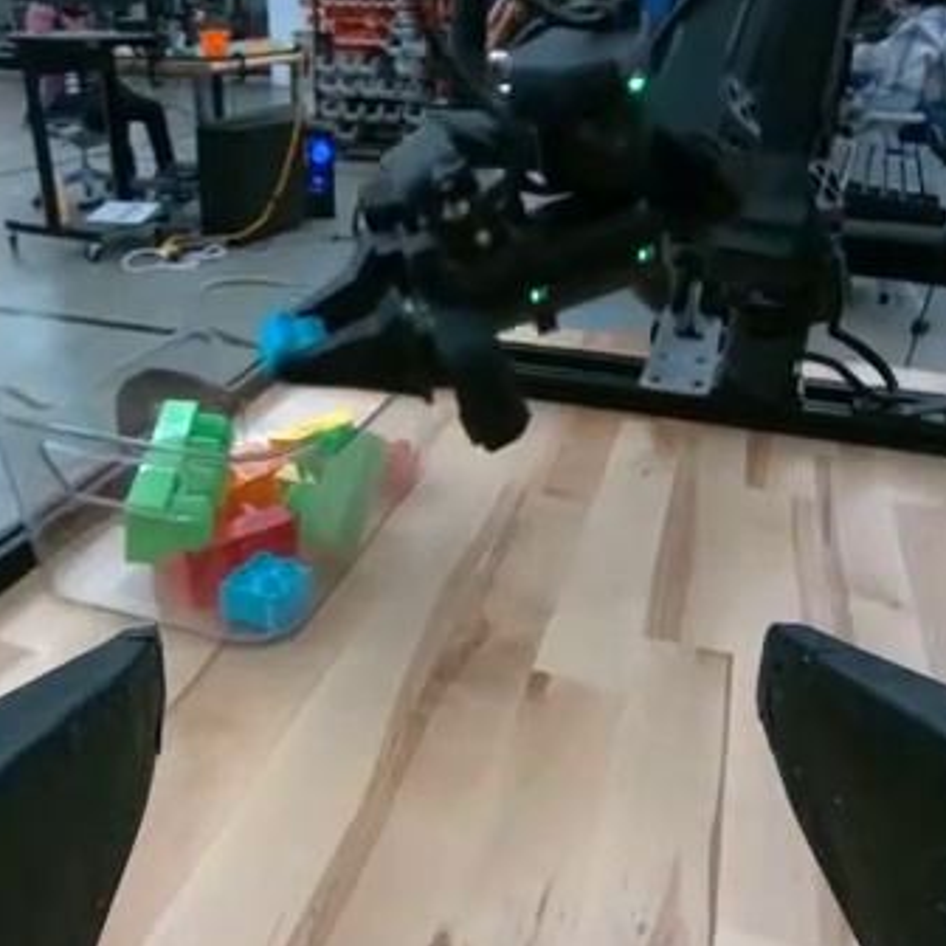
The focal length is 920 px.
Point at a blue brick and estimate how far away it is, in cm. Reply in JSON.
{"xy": [263, 595], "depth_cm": 42.9}
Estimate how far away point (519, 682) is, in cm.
41.1
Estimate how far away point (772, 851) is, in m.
0.328
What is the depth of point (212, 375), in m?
0.655
